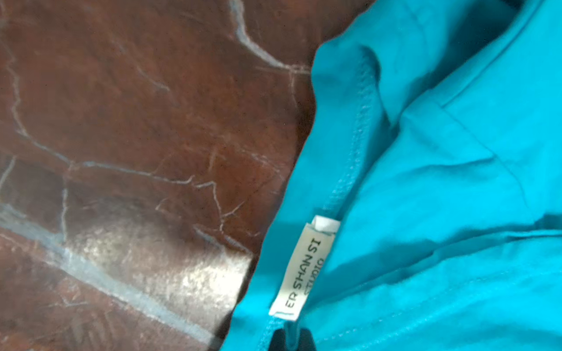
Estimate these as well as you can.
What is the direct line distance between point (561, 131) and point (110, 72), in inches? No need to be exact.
The estimated distance from point (110, 72) to point (561, 131) is 6 inches.
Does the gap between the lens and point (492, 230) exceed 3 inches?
yep
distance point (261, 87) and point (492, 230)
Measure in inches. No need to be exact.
The segment joining point (261, 87) and point (492, 230) has a length of 4 inches.
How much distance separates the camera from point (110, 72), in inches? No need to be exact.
Relative to the camera, point (110, 72) sits at a depth of 4 inches.
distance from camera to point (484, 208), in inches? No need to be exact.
As far as I can tell, point (484, 208) is 4 inches from the camera.
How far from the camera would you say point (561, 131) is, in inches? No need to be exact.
From the lens, point (561, 131) is about 4 inches away.
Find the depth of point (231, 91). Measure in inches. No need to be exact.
Along the camera's viewing axis, point (231, 91) is 4 inches out.
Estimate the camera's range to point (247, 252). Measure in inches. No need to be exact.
From the viewpoint of this photo, point (247, 252) is 5 inches away.
